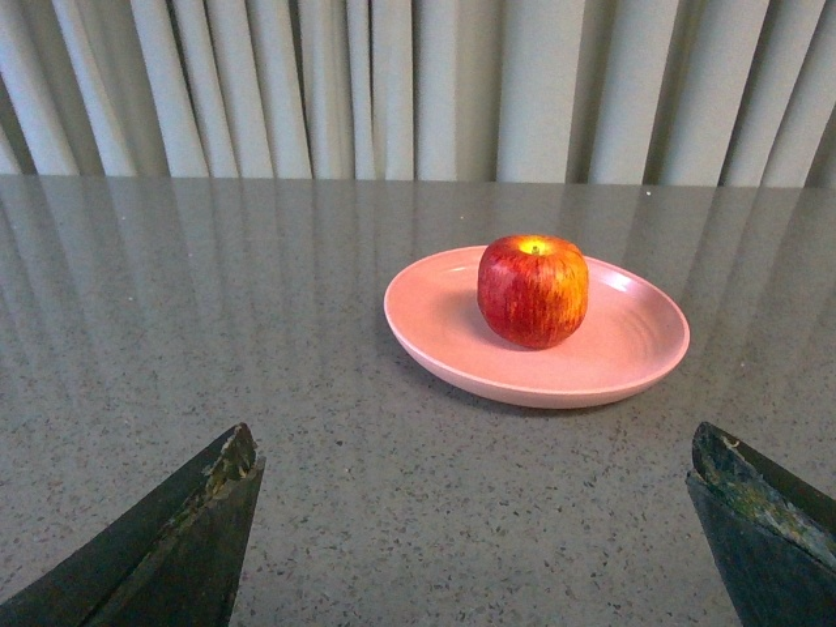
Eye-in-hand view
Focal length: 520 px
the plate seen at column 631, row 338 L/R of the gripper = Right.
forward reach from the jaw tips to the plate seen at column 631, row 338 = 22 cm.
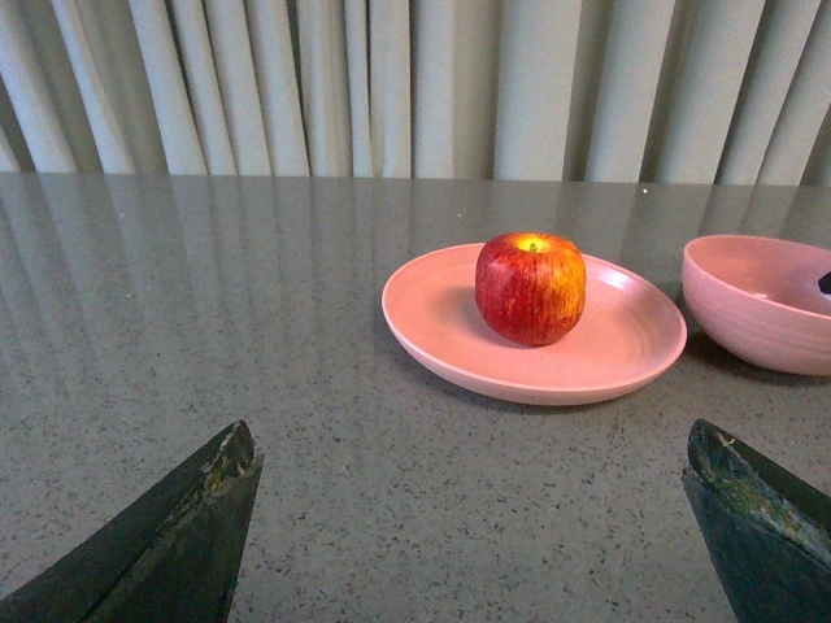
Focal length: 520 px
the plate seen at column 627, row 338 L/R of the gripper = Right.
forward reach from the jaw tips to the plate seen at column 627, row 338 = 22 cm.
